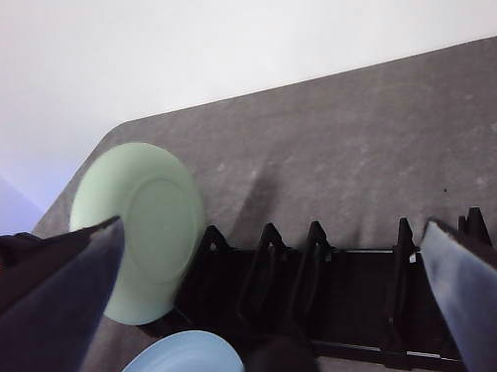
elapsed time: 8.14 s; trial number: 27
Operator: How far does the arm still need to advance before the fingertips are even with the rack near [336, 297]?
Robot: 267 mm.
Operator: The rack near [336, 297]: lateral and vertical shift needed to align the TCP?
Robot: Right: 66 mm, down: 253 mm.
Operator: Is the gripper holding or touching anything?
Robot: Nothing that can be clearly seen.
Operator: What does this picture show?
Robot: It shows a pale green plate leaning in a black rack on a dark grey surface, with part of a light blue dish at the bottom edge and gripper fingers at the sides.
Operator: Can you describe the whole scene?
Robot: A black rack with upright dividers sits on a dark grey surface, with a pale green plate standing at its left end. Part of a light blue dish shows at the bottom of the view, and a plain white area fills the background. Blurry gripper fingers come in from the left and right sides.
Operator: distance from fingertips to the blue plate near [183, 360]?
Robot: 442 mm.
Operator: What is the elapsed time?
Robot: The elapsed time is 8.14 s.
